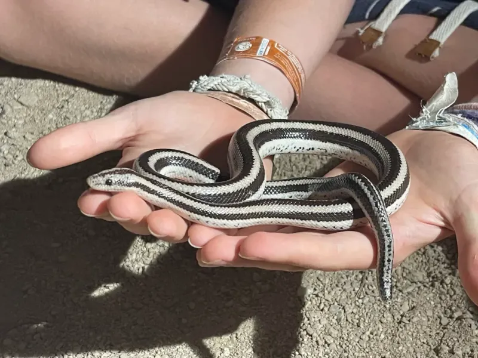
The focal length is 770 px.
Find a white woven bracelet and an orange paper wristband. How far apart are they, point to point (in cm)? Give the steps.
White woven bracelet: pixel (242, 91), depth ~ 48.9 cm
Orange paper wristband: pixel (269, 57), depth ~ 50.5 cm
Difference across the image ~ 3.0 cm
Depth difference = 50.5 - 48.9 = 1.6 cm
Total distance = sqrt(difference across the image**2 + depth difference**2) = sqrt(3.0**2 + 1.6**2) = 3.4 cm
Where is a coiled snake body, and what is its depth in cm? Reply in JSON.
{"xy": [278, 196], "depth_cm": 46.6}
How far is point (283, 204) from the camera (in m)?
0.435
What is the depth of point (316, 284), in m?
0.523
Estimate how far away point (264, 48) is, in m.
0.507
